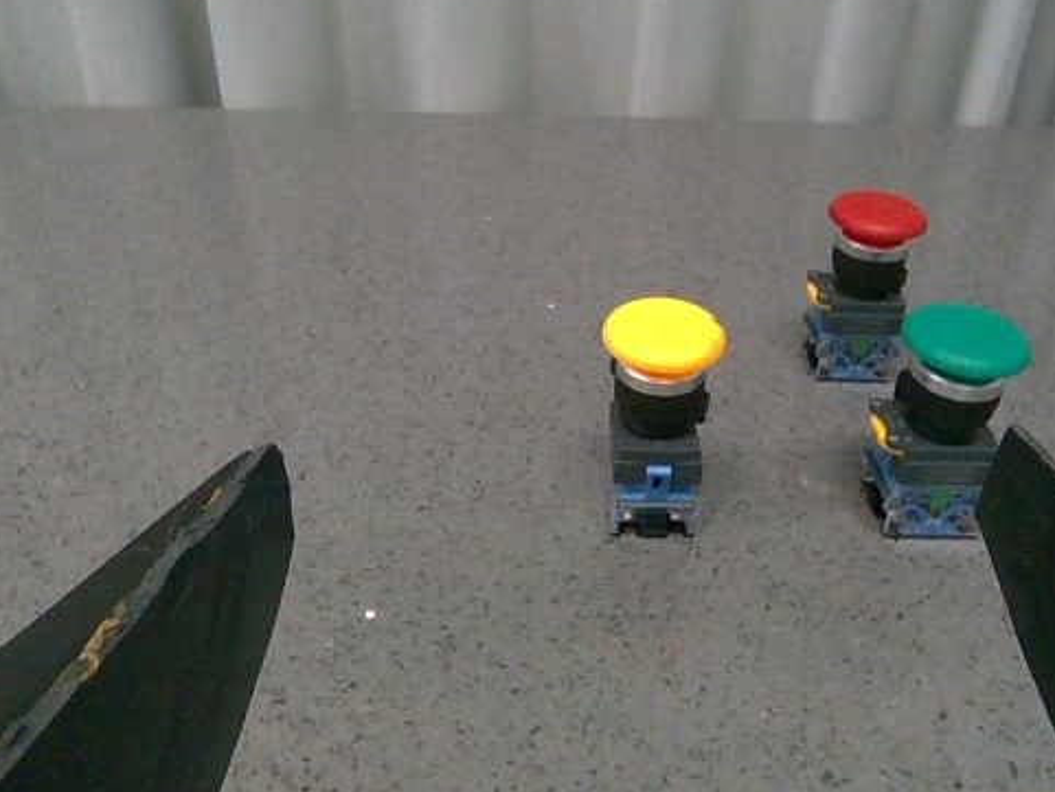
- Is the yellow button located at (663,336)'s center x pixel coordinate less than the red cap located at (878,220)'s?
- yes
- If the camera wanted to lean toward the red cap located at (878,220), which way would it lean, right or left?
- right
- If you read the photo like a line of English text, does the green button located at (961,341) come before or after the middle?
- after
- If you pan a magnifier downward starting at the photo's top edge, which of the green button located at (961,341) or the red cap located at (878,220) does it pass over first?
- the red cap
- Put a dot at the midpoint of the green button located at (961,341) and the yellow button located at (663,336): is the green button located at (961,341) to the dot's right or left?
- right
